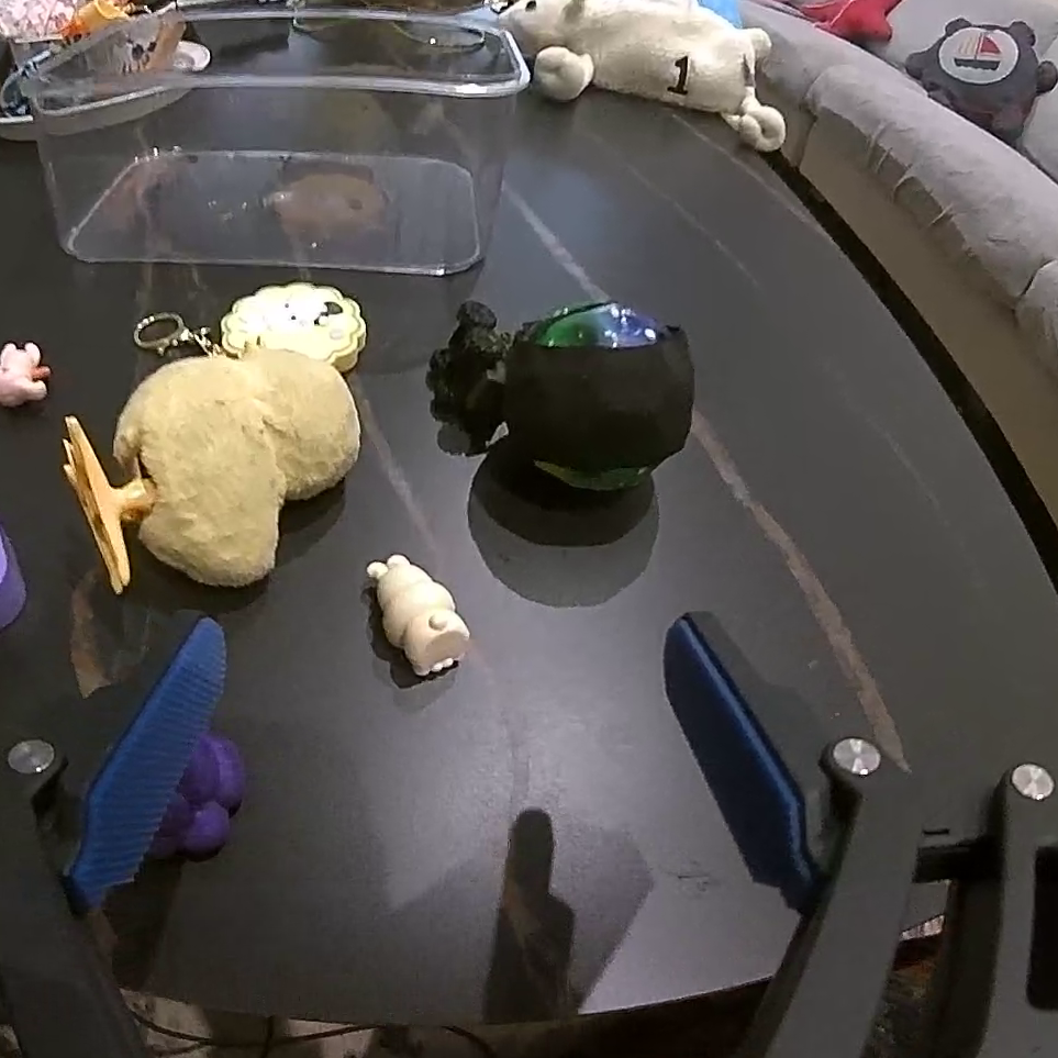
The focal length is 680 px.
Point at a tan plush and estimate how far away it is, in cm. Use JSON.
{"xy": [222, 441], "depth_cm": 16.8}
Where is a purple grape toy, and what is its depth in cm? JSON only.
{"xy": [210, 792], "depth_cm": 13.1}
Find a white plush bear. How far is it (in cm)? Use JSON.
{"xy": [656, 44], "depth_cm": 53.8}
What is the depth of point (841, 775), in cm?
6.5
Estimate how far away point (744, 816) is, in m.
0.074
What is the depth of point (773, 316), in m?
0.326
